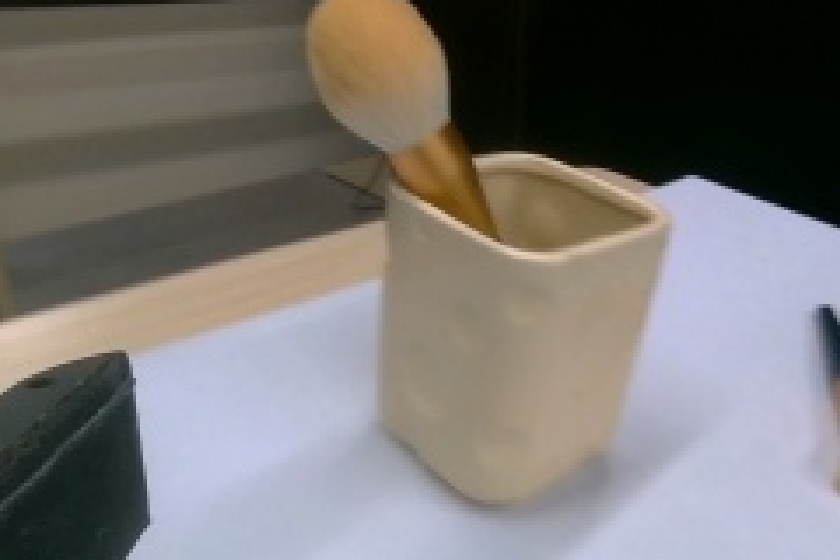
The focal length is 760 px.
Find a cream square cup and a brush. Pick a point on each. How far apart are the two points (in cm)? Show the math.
Cream square cup: at (512, 313), depth ≈ 23.9 cm
Brush: at (376, 54), depth ≈ 23.3 cm
Gap across the image ≈ 9.0 cm
Depth gap = 23.9 - 23.3 = 0.6 cm
Distance = √(gap across the image² + depth gap²) = √(9.0² + 0.6²) = 9.0 cm
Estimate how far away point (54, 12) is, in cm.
123.8
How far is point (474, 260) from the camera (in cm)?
23.9
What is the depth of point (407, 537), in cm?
27.4
